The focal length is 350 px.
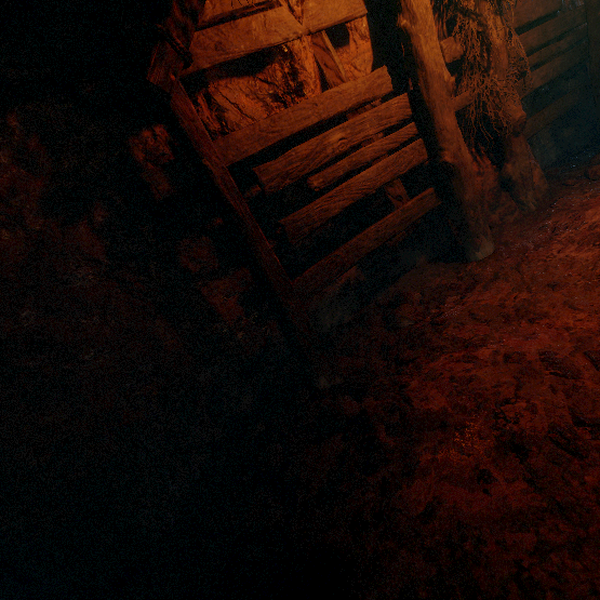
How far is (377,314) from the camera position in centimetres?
422

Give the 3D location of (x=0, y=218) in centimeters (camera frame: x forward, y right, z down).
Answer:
(244, -204, -55)

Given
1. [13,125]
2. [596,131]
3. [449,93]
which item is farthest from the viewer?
[596,131]

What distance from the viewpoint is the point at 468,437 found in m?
2.08

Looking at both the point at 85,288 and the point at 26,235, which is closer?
the point at 26,235

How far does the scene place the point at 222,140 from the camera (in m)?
2.81

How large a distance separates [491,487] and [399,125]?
12.8 feet

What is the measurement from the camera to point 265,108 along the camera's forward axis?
126 inches

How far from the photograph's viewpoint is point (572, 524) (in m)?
1.56

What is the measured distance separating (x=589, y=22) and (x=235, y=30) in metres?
5.65

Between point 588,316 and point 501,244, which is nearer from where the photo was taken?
point 588,316

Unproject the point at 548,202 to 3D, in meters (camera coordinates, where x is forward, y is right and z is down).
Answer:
(4.50, 3.31, -1.29)

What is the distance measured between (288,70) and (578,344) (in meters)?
3.29

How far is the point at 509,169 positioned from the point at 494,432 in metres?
3.72

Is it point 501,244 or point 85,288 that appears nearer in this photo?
point 85,288

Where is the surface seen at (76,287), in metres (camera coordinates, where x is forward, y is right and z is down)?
(2.75, -1.73, -0.10)

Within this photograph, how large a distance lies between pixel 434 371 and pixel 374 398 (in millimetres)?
529

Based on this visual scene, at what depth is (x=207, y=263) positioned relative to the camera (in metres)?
3.37

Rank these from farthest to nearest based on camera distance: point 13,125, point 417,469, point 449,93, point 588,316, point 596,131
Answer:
1. point 596,131
2. point 449,93
3. point 588,316
4. point 13,125
5. point 417,469

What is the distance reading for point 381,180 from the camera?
11.9 ft

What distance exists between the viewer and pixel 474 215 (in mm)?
4002

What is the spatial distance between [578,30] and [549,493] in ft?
22.2

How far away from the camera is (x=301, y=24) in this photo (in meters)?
3.01
